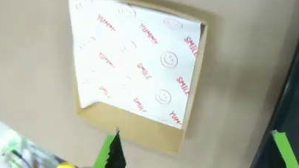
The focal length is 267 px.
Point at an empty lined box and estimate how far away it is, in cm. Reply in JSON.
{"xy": [139, 71], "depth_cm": 28.1}
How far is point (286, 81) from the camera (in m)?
0.211
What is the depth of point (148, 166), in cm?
32.8
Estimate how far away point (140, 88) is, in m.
0.288
